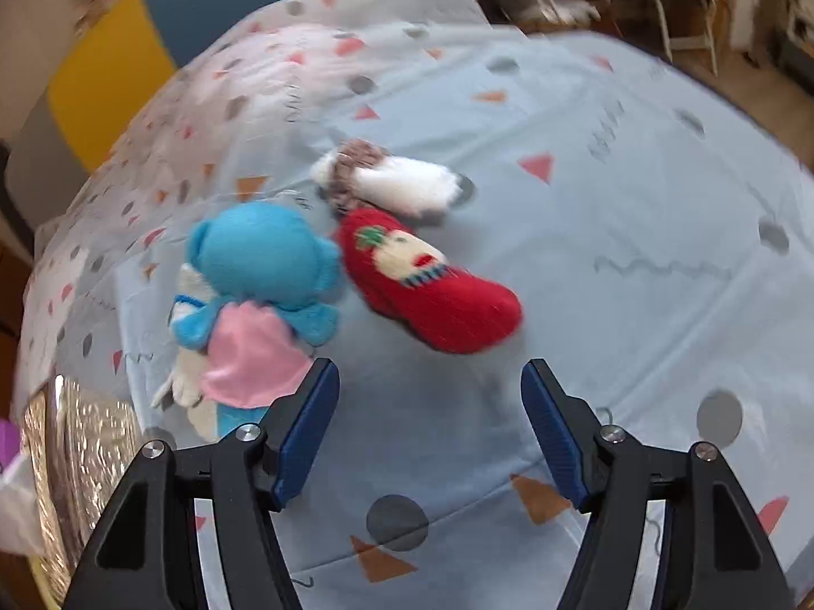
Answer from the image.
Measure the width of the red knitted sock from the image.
~3.9 centimetres

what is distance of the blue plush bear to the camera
~15.9 centimetres

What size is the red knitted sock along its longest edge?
~9.8 centimetres

